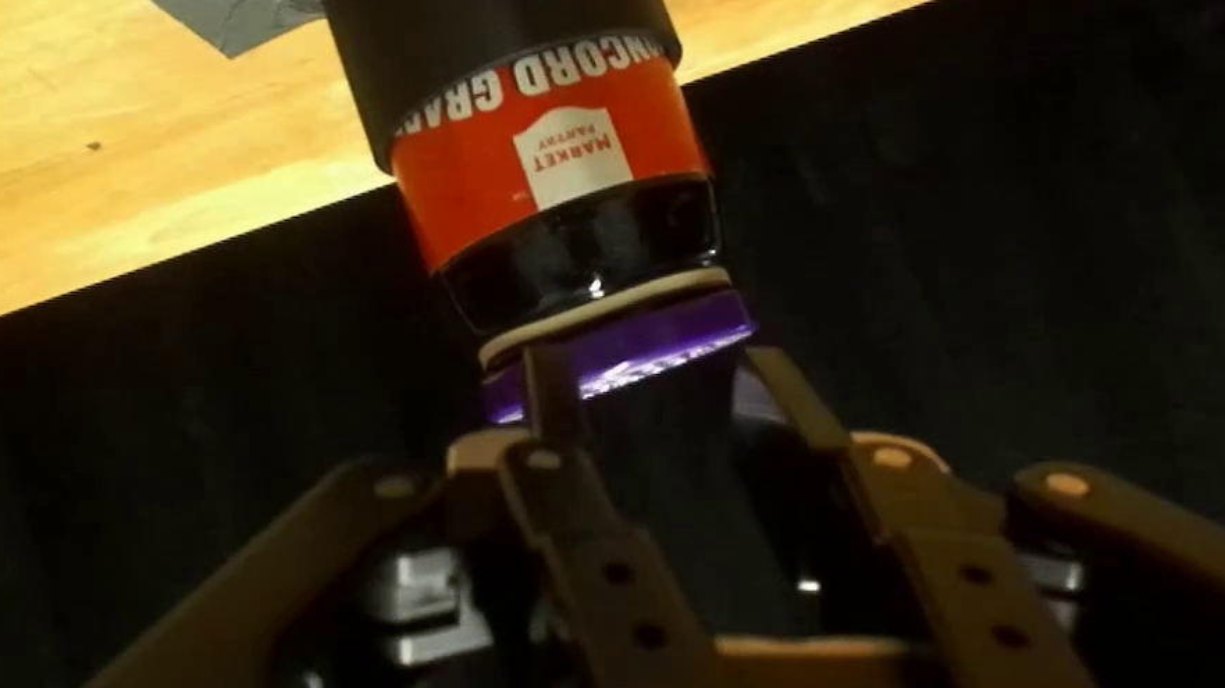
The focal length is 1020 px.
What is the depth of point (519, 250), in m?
0.21
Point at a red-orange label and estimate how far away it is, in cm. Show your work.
Pixel: (561, 125)
Edge pixels: (401, 191), (678, 90)
Size in pixels = sqrt((678 - 401)^2 + (191 - 90)^2) = 295 px
True size ≈ 6.4 cm
Distance = focal length * true size / size in pixels = 1020 * 6.4 / 295 = 22.1 cm
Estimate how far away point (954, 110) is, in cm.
86.1
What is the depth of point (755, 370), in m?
0.16
